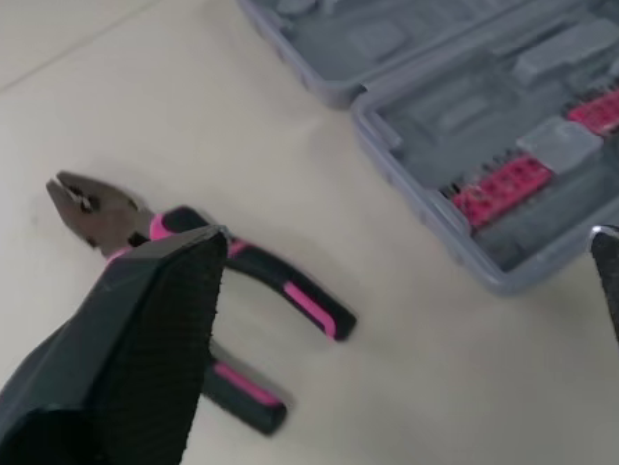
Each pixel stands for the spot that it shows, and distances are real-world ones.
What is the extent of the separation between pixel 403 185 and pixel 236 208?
0.08m

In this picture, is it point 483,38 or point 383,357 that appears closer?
point 383,357

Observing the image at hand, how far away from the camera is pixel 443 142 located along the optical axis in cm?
25.5

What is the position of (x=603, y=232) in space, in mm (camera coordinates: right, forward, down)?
(52, 93, 0)

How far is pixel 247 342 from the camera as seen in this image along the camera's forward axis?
223 mm

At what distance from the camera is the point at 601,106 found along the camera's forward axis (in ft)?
0.82

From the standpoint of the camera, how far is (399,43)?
11.68 inches

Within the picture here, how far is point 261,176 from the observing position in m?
0.26

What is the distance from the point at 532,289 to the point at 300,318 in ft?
0.31

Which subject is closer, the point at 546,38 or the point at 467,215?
the point at 467,215

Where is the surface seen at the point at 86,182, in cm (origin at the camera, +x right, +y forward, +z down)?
(-10.2, 25.9, -2.3)

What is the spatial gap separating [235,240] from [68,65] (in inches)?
6.44

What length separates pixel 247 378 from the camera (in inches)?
8.49

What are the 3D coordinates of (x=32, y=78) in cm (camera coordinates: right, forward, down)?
(-15.6, 31.7, -8.8)

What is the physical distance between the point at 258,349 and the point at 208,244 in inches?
5.26

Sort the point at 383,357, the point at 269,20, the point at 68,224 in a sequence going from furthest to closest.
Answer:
1. the point at 269,20
2. the point at 68,224
3. the point at 383,357

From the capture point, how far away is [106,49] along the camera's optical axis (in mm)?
324

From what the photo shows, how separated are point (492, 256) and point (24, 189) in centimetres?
22.1

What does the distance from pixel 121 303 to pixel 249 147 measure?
21.0 centimetres

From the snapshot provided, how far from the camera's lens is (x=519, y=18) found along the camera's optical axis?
282mm

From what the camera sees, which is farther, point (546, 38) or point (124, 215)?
point (546, 38)

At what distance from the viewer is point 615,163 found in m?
0.24

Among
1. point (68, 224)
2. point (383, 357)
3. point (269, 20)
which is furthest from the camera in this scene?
point (269, 20)
